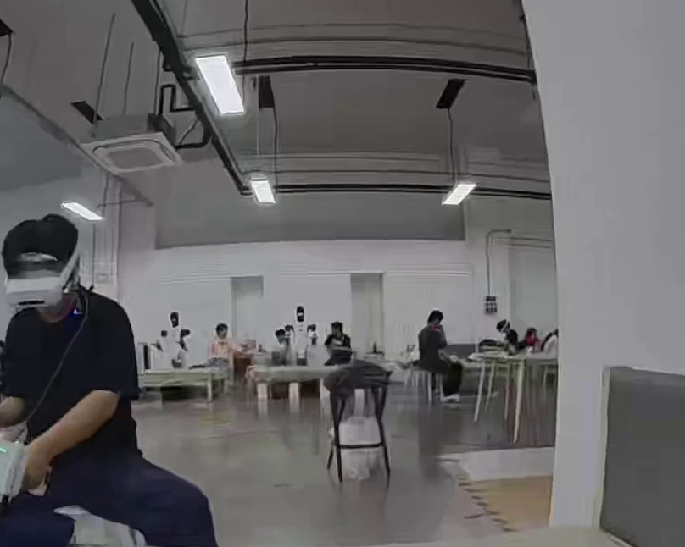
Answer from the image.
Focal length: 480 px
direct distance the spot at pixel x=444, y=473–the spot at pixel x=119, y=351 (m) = 2.5
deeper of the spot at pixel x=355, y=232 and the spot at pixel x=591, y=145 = spot at pixel x=355, y=232
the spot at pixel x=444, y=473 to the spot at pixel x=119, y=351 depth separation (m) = 1.8
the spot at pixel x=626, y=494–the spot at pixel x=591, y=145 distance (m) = 1.0
